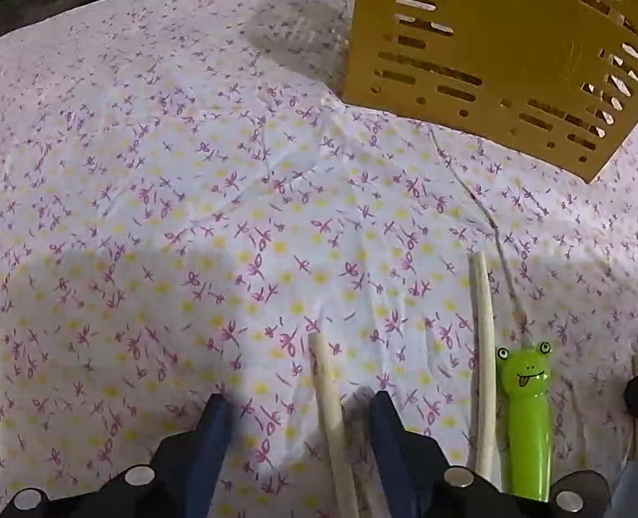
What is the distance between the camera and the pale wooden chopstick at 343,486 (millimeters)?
105 mm

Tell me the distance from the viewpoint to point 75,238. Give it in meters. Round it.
0.14 m

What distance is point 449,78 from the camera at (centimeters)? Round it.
16 cm

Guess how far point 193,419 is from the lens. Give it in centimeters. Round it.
11 cm

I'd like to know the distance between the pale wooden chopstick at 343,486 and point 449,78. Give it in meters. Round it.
0.17 m

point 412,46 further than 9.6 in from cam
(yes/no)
no

